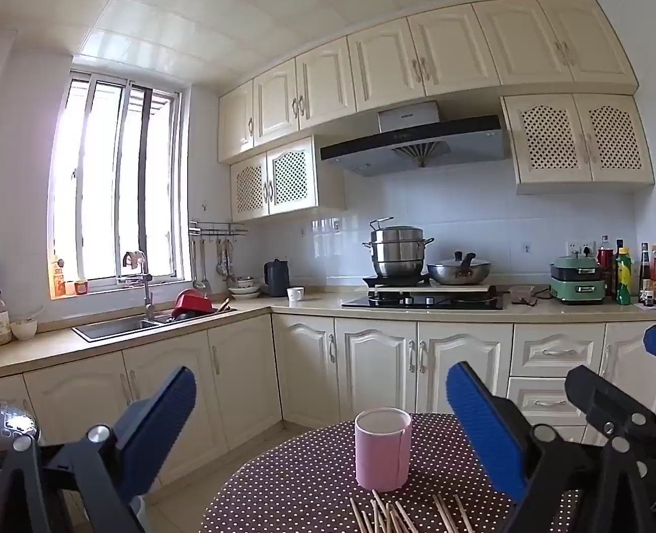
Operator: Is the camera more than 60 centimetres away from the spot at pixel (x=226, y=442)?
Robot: Yes.
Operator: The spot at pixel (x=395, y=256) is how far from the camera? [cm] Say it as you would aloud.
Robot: One hundred fifty centimetres.
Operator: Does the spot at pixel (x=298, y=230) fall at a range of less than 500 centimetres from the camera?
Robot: Yes.
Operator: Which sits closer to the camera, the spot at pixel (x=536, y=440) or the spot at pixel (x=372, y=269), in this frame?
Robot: The spot at pixel (x=536, y=440).
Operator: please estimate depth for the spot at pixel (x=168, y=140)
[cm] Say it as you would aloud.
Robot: One hundred eighty-four centimetres.
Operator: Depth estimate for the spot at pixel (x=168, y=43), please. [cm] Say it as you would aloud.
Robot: One hundred twenty-nine centimetres.
